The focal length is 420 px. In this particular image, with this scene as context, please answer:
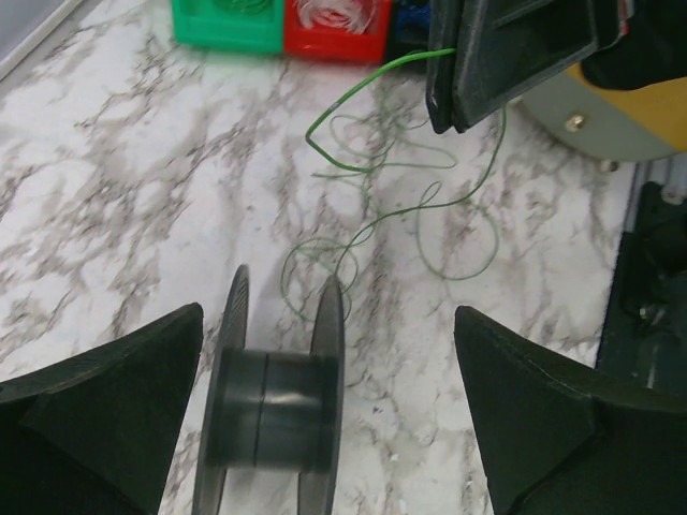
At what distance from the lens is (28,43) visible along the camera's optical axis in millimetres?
468

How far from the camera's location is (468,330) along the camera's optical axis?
5.20 inches

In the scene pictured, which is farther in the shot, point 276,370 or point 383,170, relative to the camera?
point 383,170

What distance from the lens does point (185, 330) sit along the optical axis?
0.431 feet

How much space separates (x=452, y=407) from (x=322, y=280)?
18.4 centimetres

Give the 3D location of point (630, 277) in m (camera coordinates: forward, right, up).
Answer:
(0.508, 0.346, -0.018)

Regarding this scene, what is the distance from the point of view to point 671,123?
1.466 feet

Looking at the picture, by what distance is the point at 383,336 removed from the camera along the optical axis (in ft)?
1.42

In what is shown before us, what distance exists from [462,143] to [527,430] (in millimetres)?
493

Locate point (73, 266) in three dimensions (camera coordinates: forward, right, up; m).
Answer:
(0.401, -0.263, -0.004)

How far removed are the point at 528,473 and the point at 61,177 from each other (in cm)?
49.1

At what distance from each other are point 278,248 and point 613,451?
15.79 inches

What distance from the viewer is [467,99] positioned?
0.415 feet

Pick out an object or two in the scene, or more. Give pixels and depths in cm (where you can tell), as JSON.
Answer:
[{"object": "spool", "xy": [268, 397], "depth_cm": 26.5}, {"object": "thin loose cable", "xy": [344, 99]}]

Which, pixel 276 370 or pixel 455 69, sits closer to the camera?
pixel 455 69

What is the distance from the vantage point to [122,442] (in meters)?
0.10

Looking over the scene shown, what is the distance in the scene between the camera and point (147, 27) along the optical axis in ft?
1.65

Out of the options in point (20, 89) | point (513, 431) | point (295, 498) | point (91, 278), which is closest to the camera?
point (513, 431)
